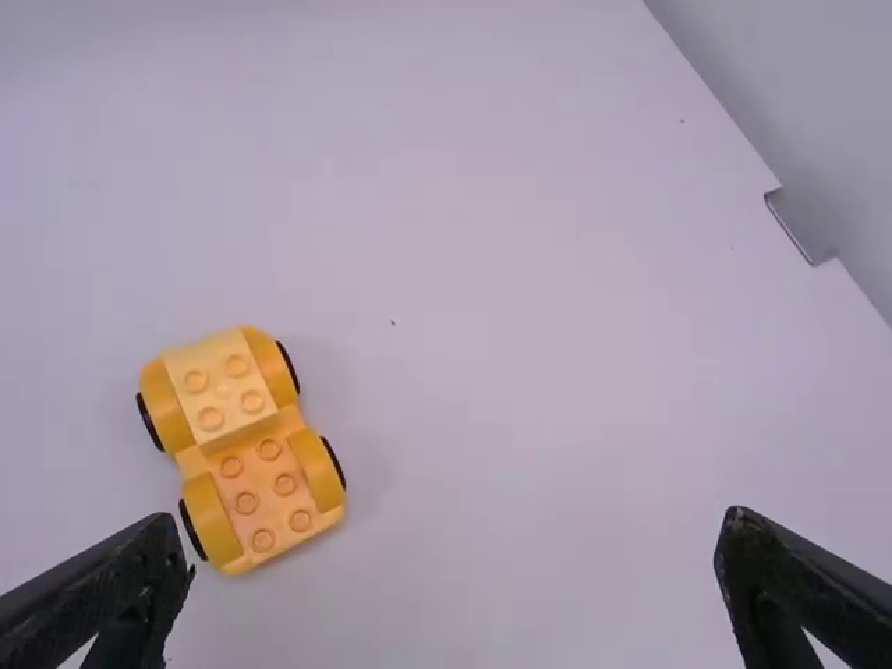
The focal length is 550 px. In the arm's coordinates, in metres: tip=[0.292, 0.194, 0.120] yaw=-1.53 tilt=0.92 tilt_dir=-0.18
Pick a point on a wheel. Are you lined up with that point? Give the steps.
Wheel: pixel (141, 403)
Going straight down, the gripper lands at: (352, 573)
Offset right in the picture ≈ -0.090 m
Offset up in the picture ≈ 0.060 m
Picture right, in the arm's axes = (cos(yaw), sin(yaw)) = (cos(-1.53), sin(-1.53)) = (0.041, -0.999)
Picture up, in the arm's axes = (-sin(yaw), cos(yaw)) = (0.999, 0.041)
Move = offset right × picture right + offset up × picture up = -0.090 × (0.041, -0.999) + 0.060 × (0.999, 0.041) = (0.056, 0.092) m
Goal = tip + move = (0.292, 0.194) + (0.056, 0.092) = (0.348, 0.286) m
Length of the move = √(0.056² + 0.092²) = 0.108 m
Lined up (within 0.02 m)? 0.108 ≥ 0.02, so no
